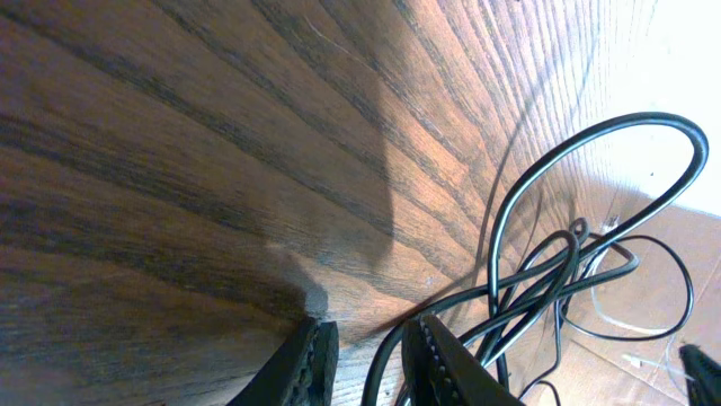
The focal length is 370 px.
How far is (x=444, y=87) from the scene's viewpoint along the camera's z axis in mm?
98

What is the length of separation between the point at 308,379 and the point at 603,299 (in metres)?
1.06

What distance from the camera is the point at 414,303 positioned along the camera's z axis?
0.14m

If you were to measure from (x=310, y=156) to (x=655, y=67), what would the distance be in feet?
1.19

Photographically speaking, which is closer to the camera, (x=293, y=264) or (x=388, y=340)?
(x=293, y=264)

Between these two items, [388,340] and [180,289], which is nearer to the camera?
[180,289]

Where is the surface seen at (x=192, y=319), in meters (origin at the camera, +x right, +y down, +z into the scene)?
(-0.032, 0.021, 0.068)

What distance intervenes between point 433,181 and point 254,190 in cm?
6.2

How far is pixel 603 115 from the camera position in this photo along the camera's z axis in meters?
0.24

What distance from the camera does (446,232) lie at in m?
0.13

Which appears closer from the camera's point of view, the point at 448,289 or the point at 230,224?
the point at 230,224

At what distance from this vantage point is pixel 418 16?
0.264ft

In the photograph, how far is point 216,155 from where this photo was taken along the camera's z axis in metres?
0.06

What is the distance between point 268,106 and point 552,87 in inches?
5.44

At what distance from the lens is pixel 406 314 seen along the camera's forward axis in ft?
0.44

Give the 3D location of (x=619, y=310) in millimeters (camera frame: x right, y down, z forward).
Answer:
(627, 261, 888)

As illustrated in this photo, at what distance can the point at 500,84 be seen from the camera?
120mm

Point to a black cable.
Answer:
(530, 193)
